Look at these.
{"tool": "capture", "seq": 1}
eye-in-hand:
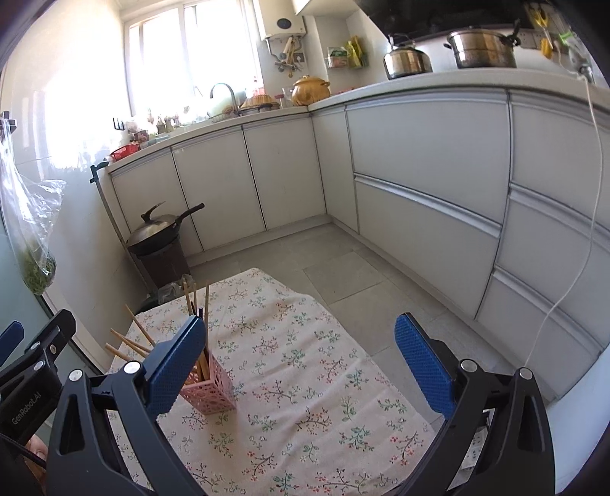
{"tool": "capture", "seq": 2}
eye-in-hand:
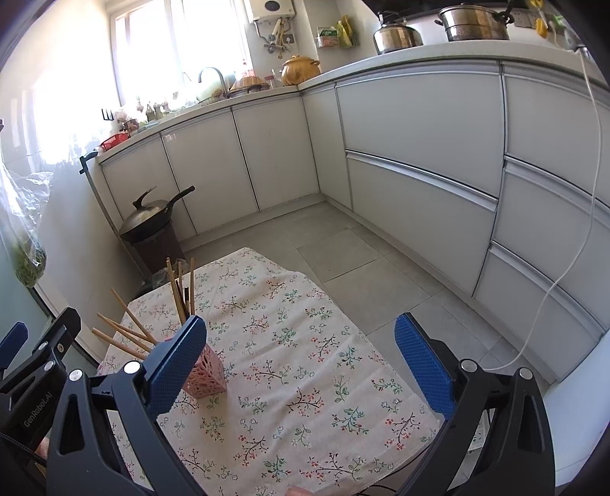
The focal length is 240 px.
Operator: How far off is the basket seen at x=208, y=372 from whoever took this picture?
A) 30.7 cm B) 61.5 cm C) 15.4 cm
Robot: A
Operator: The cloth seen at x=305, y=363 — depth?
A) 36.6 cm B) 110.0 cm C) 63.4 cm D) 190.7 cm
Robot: A
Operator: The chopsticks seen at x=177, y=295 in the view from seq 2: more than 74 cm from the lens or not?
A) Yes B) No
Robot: B
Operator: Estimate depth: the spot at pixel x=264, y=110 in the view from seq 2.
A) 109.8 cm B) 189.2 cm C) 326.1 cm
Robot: A
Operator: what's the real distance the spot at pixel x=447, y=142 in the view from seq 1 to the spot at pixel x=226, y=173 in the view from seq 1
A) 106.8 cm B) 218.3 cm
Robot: A
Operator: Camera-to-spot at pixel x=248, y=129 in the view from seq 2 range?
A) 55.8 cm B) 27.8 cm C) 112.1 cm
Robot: C
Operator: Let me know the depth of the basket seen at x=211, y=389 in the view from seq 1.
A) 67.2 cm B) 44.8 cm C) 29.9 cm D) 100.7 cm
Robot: C
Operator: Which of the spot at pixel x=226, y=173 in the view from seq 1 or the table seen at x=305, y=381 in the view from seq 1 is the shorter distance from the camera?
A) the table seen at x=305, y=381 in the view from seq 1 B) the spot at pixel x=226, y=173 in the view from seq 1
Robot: A
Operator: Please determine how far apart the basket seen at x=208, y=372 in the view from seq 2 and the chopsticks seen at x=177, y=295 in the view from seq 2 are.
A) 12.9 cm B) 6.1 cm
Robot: A
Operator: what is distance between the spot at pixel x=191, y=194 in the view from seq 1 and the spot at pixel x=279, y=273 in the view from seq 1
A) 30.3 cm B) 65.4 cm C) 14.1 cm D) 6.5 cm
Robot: B
